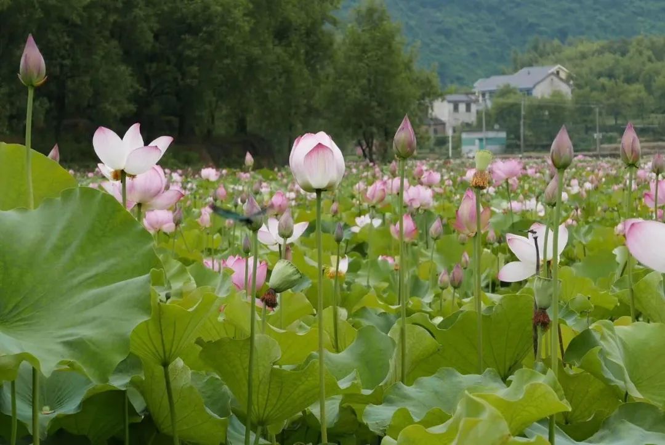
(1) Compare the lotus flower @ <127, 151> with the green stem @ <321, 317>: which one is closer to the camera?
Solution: the green stem
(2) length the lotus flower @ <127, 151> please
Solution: 0.7 ft
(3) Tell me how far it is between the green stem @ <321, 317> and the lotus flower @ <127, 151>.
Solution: 3.2 ft
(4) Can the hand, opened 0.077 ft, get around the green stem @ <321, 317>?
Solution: yes
